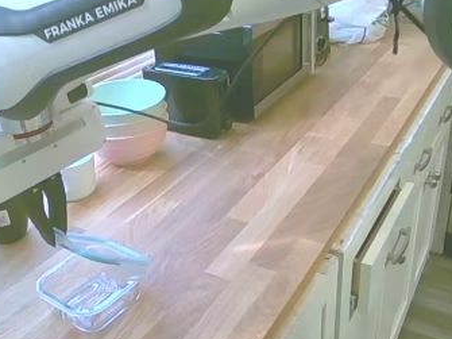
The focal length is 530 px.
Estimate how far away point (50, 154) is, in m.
0.637
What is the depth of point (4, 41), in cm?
41.9
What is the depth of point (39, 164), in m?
0.628
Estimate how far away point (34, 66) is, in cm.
42.4
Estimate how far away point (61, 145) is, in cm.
64.6
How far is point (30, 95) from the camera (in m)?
0.437
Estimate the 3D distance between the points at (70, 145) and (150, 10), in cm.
31.3
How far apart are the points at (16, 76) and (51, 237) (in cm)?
30.6
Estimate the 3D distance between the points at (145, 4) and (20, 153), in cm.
29.9
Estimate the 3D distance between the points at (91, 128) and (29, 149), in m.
0.088
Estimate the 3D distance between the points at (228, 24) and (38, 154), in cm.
32.1
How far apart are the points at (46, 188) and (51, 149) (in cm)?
5.4
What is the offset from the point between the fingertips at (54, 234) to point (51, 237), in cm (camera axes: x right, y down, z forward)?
0.1, 0.1, -1.6
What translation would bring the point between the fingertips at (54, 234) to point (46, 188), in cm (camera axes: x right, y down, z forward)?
0.1, -6.2, -3.6
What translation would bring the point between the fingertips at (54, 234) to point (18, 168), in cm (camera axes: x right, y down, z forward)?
-1.5, -8.9, -8.7
